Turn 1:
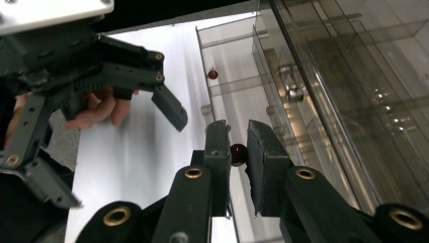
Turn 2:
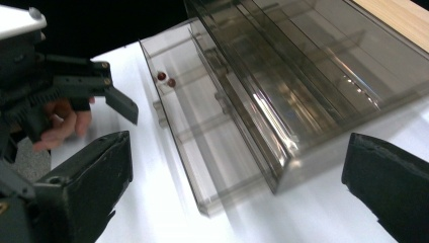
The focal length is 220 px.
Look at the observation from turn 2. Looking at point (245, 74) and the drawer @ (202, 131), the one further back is the drawer @ (202, 131).
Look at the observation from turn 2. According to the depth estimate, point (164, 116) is 23.2 centimeters from the camera.
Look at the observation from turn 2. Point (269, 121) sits 15.4 centimeters from the camera.
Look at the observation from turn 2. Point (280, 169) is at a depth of 16.3 centimeters.
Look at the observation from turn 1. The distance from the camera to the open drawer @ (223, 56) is 30.7 centimeters.
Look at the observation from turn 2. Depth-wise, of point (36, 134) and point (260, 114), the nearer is point (260, 114).
